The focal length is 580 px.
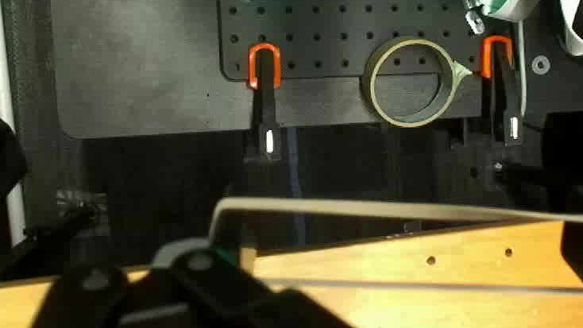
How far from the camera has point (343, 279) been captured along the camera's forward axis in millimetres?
572

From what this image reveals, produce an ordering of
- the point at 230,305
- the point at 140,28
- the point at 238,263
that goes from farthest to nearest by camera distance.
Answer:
1. the point at 140,28
2. the point at 238,263
3. the point at 230,305

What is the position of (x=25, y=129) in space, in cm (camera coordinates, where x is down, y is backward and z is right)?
(-7.6, -125.4, -56.8)

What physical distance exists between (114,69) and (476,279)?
403 millimetres

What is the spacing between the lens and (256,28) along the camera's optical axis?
532 millimetres

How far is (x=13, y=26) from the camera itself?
1205 millimetres

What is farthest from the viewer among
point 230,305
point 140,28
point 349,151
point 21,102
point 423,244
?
point 349,151

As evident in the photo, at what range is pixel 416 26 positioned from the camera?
1.803 ft

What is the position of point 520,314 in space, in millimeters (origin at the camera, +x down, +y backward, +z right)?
(151, -597, 232)

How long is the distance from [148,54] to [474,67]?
0.311 metres

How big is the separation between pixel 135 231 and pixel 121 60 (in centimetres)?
94.1

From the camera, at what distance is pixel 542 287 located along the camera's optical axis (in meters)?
0.591

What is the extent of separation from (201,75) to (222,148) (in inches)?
34.47

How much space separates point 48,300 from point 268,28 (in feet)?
1.490

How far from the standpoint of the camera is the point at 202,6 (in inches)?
20.80

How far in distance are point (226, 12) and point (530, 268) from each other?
393 millimetres

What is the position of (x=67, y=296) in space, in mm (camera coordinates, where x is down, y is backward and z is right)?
(23, -105, -39)

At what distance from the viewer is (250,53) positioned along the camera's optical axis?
53.0 cm

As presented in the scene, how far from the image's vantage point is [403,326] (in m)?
0.580

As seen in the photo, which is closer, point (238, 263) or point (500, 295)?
point (238, 263)

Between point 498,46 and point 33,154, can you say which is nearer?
point 498,46

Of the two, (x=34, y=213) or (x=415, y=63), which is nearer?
(x=415, y=63)

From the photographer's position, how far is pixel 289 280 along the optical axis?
1.836ft
